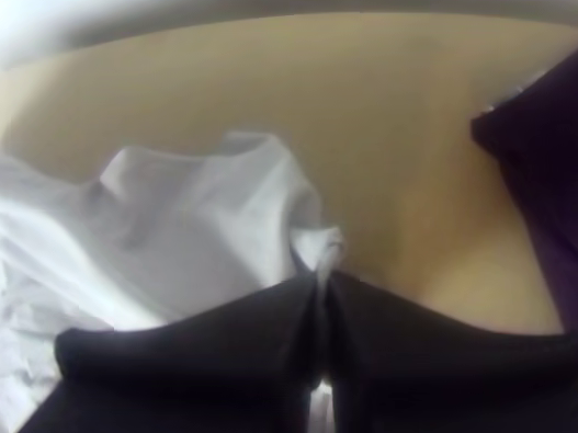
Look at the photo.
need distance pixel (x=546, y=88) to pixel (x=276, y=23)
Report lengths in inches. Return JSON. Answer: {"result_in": 10.2}
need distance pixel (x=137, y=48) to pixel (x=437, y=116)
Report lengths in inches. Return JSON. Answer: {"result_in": 13.6}
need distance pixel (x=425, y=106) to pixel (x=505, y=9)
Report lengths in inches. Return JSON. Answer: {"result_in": 14.2}
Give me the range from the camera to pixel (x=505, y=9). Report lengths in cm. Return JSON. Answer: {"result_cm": 44.4}
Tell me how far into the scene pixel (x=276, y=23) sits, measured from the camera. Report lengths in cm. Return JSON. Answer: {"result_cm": 33.9}
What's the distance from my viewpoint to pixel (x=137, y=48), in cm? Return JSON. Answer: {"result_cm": 39.2}
